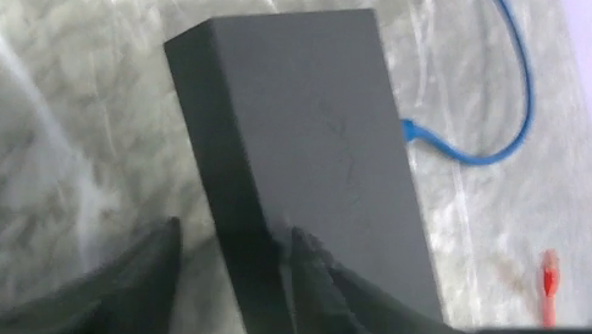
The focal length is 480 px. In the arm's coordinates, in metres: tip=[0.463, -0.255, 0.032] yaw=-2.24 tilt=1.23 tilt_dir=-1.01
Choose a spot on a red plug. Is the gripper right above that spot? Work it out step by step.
Red plug: at (549, 269)
Going straight down, the gripper lands at: (200, 237)
Error right in the image ≈ 0.358 m
Error up in the image ≈ -0.001 m
Image right, in the arm's axes = (cos(yaw), sin(yaw)) = (cos(-2.24), sin(-2.24)) = (-0.620, -0.784)
Image up, in the arm's axes = (-sin(yaw), cos(yaw)) = (0.784, -0.620)
Move = error right × image right + error up × image up = 0.358 × (-0.620, -0.784) + (-0.001) × (0.784, -0.620) = (-0.223, -0.280) m
Goal = tip + move = (0.463, -0.255) + (-0.223, -0.280) = (0.240, -0.535) m
Distance to move = √((-0.223)² + (-0.280)²) = 0.358 m
Lined up (within 0.02 m)? 0.358 ≥ 0.02, so no
